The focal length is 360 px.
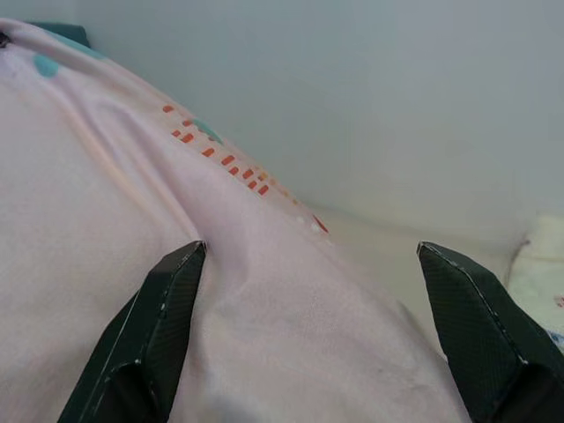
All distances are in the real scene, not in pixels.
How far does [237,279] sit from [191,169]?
0.142 feet

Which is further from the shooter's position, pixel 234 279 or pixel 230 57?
pixel 230 57

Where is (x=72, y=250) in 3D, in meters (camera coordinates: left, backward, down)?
(0.055, -0.093, 0.011)

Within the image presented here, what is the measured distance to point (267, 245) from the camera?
10.8 centimetres

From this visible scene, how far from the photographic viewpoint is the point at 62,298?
0.275 ft

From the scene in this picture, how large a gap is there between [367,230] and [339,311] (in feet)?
2.697

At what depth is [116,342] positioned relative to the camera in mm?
70

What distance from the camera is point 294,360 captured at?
8.9 cm

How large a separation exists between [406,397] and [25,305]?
9.0 cm

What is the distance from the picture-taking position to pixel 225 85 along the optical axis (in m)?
0.856

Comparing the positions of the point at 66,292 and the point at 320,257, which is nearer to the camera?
the point at 66,292

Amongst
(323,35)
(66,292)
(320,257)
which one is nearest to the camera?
(66,292)

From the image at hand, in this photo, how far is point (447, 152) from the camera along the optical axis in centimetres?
77.6

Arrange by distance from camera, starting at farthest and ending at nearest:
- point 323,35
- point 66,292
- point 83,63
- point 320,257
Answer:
1. point 323,35
2. point 83,63
3. point 320,257
4. point 66,292

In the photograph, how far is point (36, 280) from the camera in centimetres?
8.4

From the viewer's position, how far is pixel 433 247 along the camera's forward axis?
0.326 ft

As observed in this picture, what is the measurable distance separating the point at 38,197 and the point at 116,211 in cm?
2.1

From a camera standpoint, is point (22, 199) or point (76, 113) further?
point (76, 113)

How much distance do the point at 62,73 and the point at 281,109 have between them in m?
0.725

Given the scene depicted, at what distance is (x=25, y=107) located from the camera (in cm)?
12.6

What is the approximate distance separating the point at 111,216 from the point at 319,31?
0.757 meters

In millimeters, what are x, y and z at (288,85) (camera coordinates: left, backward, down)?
(-14, -807, -278)

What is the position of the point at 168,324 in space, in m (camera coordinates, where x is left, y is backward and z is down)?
(0.025, -0.077, 0.025)
